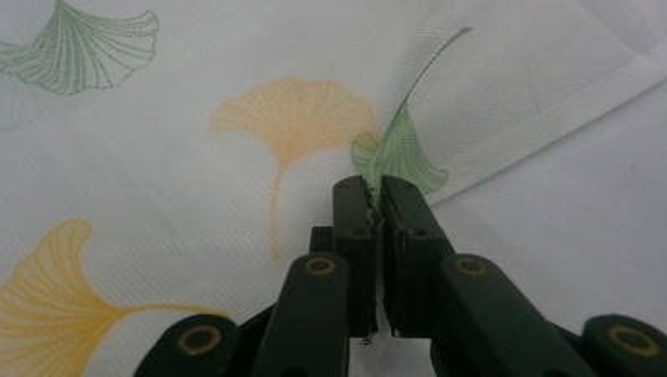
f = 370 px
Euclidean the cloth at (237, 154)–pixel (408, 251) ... 8.1cm
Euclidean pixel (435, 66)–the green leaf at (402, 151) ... 4.4cm
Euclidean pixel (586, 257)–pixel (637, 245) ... 2.0cm
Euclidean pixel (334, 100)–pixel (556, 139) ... 8.6cm
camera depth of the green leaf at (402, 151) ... 12.5cm
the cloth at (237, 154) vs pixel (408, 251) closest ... Pixel (408, 251)
